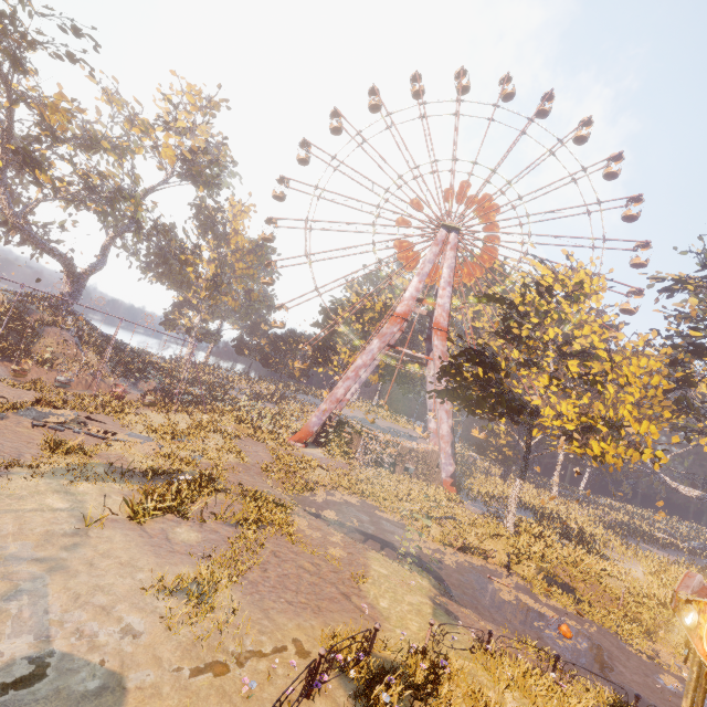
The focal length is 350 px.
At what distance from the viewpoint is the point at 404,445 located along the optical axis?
36031mm

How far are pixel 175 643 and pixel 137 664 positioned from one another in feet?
2.65

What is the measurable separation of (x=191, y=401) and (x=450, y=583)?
31399mm

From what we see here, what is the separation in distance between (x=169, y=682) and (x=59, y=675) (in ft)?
5.87

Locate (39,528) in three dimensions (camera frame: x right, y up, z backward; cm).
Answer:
(-833, -464, -937)

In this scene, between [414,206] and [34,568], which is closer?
[34,568]

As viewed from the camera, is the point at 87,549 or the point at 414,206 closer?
the point at 87,549

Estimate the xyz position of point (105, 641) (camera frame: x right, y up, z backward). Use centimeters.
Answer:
(-484, -562, -690)

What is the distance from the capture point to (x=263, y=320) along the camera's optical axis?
70375 millimetres

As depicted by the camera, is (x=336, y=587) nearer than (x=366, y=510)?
Yes

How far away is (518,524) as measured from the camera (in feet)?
92.6

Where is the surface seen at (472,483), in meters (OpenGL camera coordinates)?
(14.55, -15.90, -43.31)

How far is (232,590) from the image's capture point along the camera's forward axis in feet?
31.6

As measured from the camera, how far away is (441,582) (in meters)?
15.7

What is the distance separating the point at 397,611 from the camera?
1123 centimetres

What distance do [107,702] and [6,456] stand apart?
1072cm

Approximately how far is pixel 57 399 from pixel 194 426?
8.11 m

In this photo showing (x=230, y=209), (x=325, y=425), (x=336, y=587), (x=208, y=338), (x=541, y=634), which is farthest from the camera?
(x=208, y=338)

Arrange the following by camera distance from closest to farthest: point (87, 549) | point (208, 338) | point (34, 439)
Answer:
point (87, 549) < point (34, 439) < point (208, 338)

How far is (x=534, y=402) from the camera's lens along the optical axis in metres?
22.8

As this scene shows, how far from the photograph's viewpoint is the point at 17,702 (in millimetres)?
5402

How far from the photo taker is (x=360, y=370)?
35.4 m

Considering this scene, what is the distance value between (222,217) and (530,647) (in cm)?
7967
